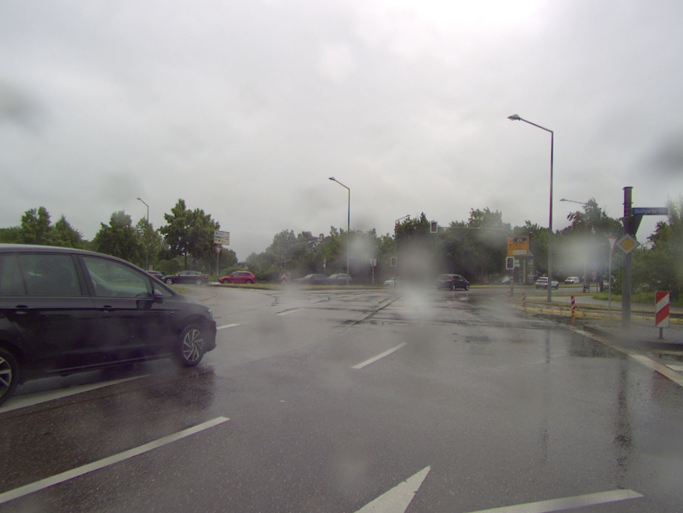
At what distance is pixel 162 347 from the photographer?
6.10m

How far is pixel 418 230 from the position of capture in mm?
74911

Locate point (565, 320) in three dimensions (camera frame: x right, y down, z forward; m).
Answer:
(9.29, 2.57, 20.94)

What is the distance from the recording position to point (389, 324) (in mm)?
12114

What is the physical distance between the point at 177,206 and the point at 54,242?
58.0 feet

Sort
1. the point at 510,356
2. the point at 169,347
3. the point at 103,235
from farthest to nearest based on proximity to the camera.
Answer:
the point at 103,235 → the point at 510,356 → the point at 169,347

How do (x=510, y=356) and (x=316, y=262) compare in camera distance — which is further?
(x=316, y=262)

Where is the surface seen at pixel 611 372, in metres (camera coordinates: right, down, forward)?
(6.08, 2.55, 11.45)

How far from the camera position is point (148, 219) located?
70.2 metres

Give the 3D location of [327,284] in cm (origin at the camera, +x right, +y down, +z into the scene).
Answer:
(-126, 235, 4113)

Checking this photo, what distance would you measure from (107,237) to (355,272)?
3643 centimetres

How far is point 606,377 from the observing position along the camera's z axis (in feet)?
37.7

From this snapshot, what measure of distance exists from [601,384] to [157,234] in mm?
67876

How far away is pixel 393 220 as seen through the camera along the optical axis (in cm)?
7601

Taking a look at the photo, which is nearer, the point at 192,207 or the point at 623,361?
the point at 623,361

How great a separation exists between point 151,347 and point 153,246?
68372 millimetres

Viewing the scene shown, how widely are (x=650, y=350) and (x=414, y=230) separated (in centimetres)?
6681

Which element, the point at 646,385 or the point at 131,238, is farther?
the point at 131,238

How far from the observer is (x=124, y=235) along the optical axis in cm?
6081

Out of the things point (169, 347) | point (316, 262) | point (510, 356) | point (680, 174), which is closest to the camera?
point (169, 347)

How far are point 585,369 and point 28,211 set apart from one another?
6694 cm

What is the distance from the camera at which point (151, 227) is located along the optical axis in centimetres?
7050

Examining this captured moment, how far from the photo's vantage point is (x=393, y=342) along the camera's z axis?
367 inches
